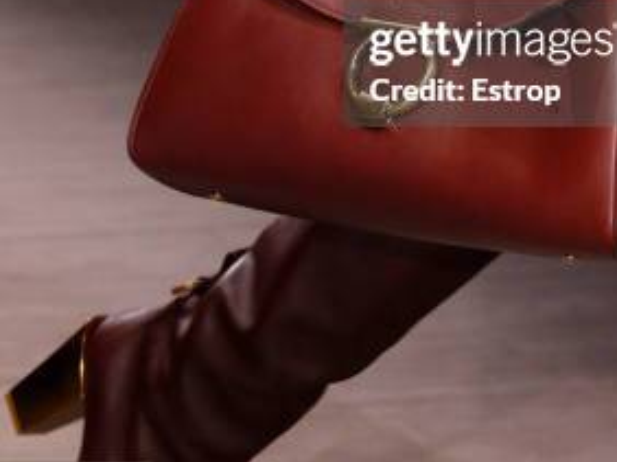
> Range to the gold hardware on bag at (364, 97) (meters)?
2.31 m.
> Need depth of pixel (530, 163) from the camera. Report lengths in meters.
2.27 m.
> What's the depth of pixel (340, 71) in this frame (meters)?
2.33 m.
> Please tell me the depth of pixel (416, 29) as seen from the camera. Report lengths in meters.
2.31 m.
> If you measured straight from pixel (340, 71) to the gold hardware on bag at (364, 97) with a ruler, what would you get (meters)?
0.03 m.
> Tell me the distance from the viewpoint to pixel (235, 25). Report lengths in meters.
2.39 m.
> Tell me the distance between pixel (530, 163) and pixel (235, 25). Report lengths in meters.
0.23 m.
